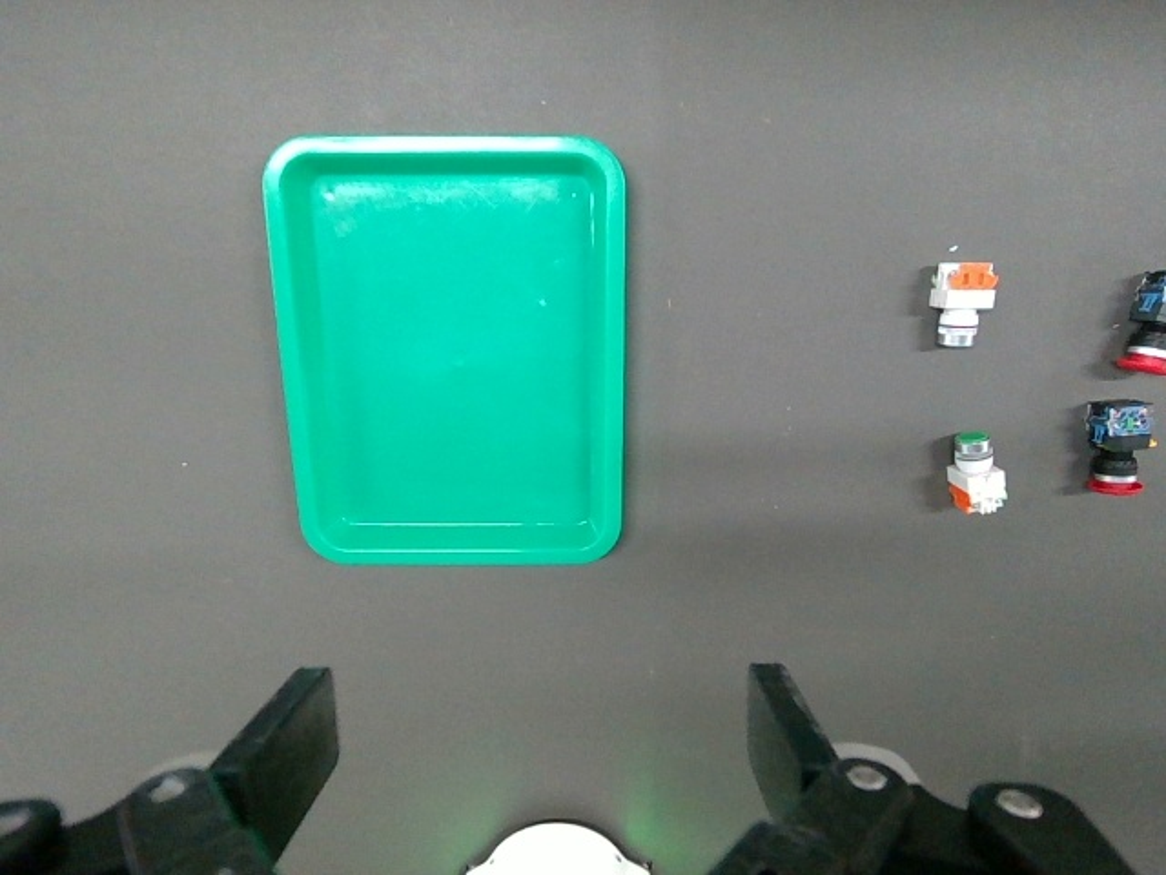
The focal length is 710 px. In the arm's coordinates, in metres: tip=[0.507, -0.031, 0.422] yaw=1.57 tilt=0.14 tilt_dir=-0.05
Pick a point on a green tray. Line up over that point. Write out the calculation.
Green tray: at (447, 268)
Where the gripper would land: (579, 402)
Gap right in the picture ~ -0.100 m
Gap up in the picture ~ 0.108 m
Picture right, in the arm's axes = (cos(yaw), sin(yaw)) = (cos(1.57), sin(1.57)) = (0.001, 1.000)
Picture up, in the arm's axes = (-sin(yaw), cos(yaw)) = (-1.000, 0.001)
Move = gap right * picture right + gap up * picture up = -0.100 * (0.001, 1.000) + 0.108 * (-1.000, 0.001) = (-0.108, -0.100) m
New position = tip + move = (0.507, -0.031) + (-0.108, -0.100) = (0.399, -0.131) m
Distance to move = sqrt((-0.108)**2 + (-0.100)**2) = 0.147 m
Lined up to begin with (within 0.02 m)? 0.147 >= 0.02, so no
